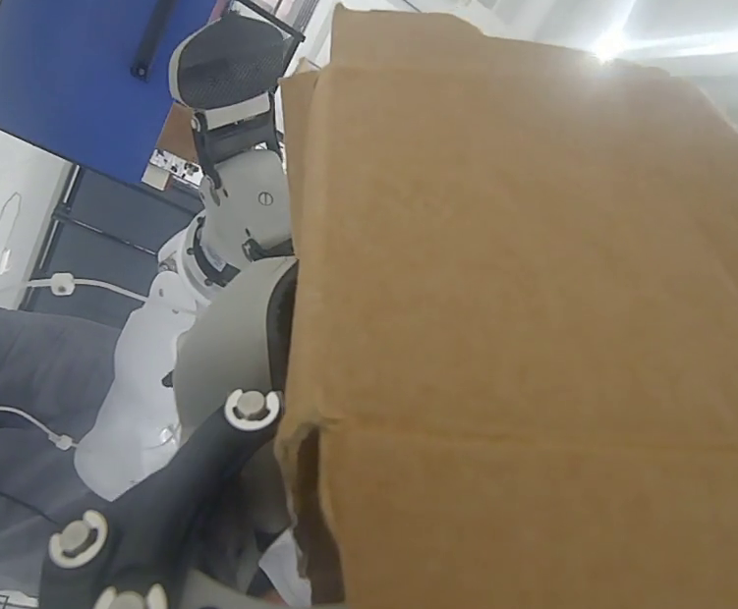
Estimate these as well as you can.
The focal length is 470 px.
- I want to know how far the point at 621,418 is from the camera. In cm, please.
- Approximately 6.7 centimetres.
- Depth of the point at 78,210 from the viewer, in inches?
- About 146.9 inches.
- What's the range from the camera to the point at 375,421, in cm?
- It's 6.1 centimetres away.
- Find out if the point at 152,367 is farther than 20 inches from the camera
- no
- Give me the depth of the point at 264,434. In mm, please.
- It's about 79 millimetres away.
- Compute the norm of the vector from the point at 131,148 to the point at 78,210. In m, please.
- Close to 3.844 metres.
